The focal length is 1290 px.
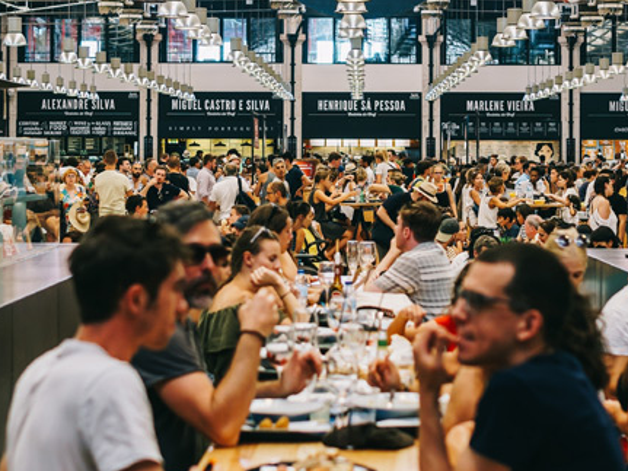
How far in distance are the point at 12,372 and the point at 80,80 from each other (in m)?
34.8

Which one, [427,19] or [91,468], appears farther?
[427,19]

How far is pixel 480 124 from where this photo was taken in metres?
39.1

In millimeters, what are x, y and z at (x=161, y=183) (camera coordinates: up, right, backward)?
(673, -1953, -16521)

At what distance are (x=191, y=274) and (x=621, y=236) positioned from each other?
40.4ft

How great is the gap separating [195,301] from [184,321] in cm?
42

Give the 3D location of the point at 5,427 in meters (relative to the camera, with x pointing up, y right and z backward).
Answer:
(-0.76, -1.23, -5.19)

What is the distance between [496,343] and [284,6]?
16077mm

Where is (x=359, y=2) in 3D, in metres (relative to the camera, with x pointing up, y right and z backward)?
(1.90, 0.37, -10.44)

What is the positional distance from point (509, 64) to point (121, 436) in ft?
124

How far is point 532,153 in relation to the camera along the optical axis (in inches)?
1533

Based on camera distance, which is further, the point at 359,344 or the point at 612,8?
the point at 612,8

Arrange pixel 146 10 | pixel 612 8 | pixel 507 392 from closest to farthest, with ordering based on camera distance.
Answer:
pixel 507 392
pixel 612 8
pixel 146 10

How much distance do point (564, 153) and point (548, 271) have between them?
37.0 m

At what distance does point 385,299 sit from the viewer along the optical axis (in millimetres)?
6986

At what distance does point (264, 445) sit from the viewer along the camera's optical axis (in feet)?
12.3

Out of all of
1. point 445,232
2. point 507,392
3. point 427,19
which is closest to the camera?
point 507,392

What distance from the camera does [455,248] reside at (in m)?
10.2

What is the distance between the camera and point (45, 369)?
242 centimetres

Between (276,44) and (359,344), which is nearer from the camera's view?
(359,344)

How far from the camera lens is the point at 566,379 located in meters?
2.33

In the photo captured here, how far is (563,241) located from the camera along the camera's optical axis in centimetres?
742

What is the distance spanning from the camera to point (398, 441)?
3.65 meters
